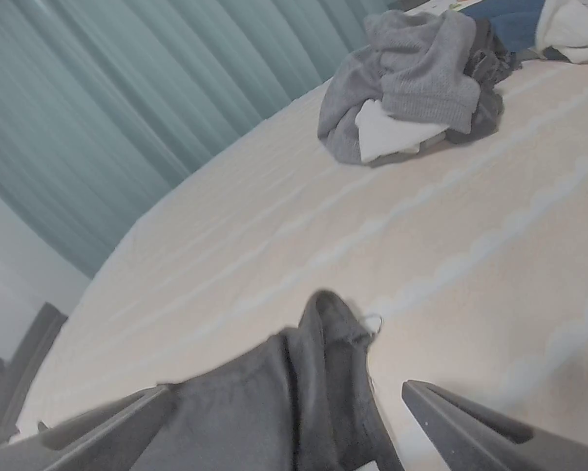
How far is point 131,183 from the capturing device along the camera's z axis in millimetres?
1555

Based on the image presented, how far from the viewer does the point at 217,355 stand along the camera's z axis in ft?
0.654

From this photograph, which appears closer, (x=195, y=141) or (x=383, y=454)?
(x=383, y=454)

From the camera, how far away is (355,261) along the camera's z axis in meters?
0.192

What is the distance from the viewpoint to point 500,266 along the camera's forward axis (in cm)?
12.4

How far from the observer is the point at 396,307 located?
146 mm

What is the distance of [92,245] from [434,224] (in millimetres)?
2482

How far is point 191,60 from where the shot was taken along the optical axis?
3.848 ft

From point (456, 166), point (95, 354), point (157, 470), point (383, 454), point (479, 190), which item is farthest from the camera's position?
point (95, 354)

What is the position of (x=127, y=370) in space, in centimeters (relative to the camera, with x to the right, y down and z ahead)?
(-22.1, 17.5, 26.6)

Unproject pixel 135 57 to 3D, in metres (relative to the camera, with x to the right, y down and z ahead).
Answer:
(-0.863, -1.017, 1.112)

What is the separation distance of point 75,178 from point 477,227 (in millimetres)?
2210

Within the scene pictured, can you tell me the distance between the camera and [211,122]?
1.377 m

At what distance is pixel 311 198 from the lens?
304 millimetres

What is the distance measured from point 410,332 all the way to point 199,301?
0.238 meters

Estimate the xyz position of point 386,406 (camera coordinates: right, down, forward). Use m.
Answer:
(0.048, 0.085, 0.107)

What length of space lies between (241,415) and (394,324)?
0.354 ft

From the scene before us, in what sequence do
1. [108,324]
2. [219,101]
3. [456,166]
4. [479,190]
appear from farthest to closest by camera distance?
[219,101] > [108,324] > [456,166] > [479,190]

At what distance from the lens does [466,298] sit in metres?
0.124

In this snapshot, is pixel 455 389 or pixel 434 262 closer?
pixel 455 389

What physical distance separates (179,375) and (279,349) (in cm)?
13.4

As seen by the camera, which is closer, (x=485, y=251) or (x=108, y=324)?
(x=485, y=251)

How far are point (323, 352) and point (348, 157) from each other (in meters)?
0.243
